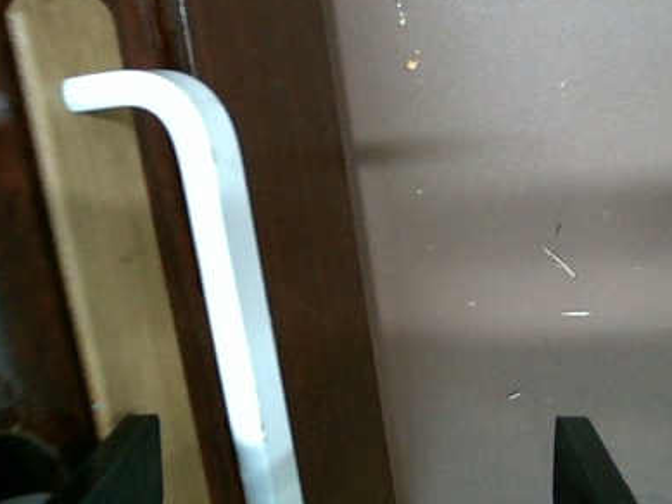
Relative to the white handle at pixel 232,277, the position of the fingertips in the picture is lower.
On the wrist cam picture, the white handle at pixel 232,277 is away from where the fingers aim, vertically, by 4.6 cm up.
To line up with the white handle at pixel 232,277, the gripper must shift left.
